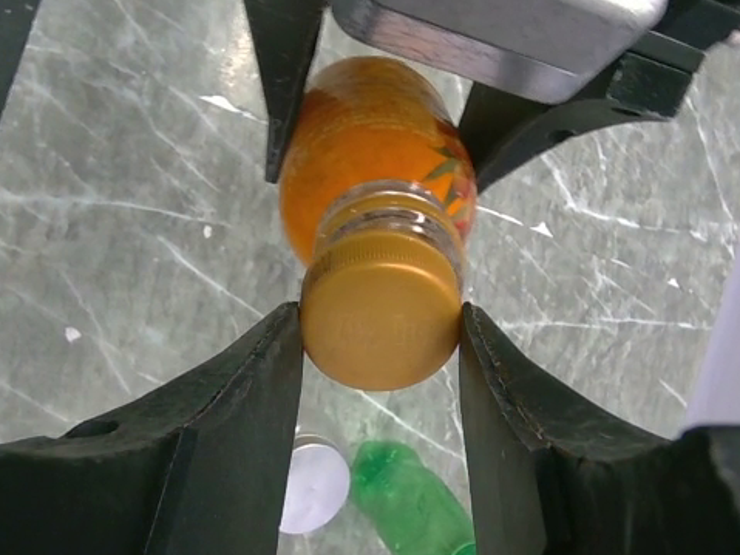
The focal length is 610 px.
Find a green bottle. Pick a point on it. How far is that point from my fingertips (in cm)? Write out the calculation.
Where the fingertips would meet: at (379, 319), depth: about 14.9 cm
Green bottle: at (422, 521), depth: about 40.5 cm
Ahead = object depth - fingertip depth = 40.5 - 14.9 = 25.6 cm
Right of the fingertips: about 2.0 cm
Down from the fingertips: about 16.7 cm
Total distance = sqrt(ahead^2 + right^2 + down^2) = sqrt(25.6^2 + 2.0^2 + 16.7^2) = 30.6 cm
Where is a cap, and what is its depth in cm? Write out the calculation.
Pixel: (380, 300)
Edge pixels: (302, 309), (459, 309)
Size in pixels = 459 - 302 = 157 px
Real size: about 3.6 cm
Distance = focal length * real size / size in pixels = 610 * 3.6 / 157 = 14.0 cm
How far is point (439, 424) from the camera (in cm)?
53.3
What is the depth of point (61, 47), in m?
0.36
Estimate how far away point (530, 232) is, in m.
0.55
